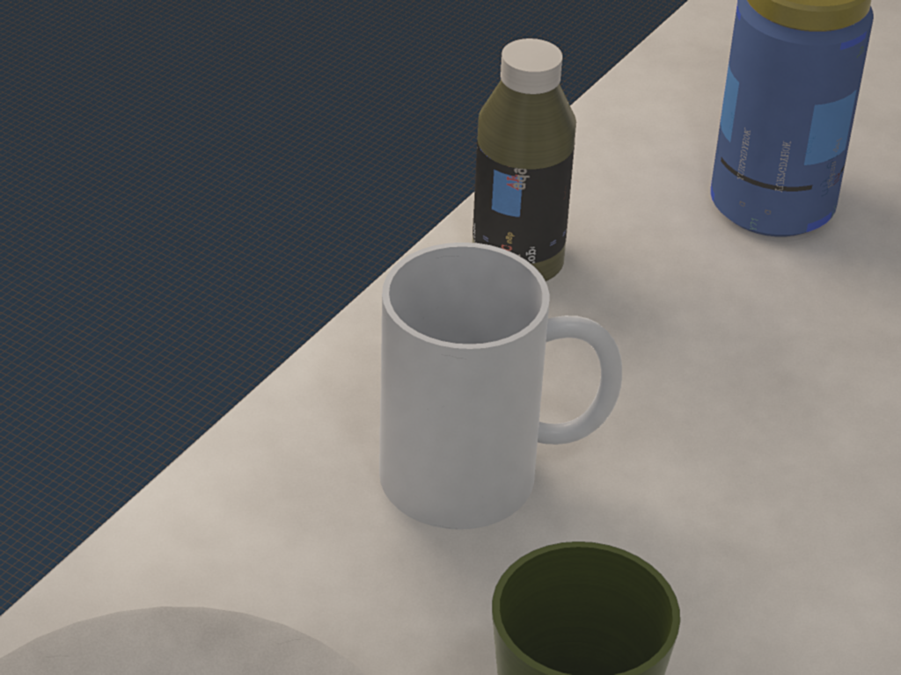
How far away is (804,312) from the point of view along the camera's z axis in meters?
1.079

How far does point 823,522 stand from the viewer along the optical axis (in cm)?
96.2

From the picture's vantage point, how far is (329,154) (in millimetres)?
2704

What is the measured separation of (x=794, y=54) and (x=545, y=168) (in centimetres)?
13.9

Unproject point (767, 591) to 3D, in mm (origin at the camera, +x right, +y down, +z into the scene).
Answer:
(143, 115, 928)

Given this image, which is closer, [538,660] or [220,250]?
[538,660]

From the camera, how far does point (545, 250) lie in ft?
3.531

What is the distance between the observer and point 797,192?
1101 mm

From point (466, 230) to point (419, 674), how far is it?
1.029 feet

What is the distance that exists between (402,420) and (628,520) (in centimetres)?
12.1

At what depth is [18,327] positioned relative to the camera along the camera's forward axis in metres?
2.419

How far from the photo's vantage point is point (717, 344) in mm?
1057

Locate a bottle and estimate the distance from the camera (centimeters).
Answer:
(526, 158), 103.4 centimeters

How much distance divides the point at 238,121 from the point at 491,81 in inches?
14.09

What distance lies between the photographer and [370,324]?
1.060 metres

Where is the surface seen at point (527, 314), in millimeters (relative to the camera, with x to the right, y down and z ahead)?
(35, -11, 937)

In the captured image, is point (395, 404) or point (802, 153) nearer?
point (395, 404)

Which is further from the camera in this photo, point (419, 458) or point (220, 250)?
point (220, 250)
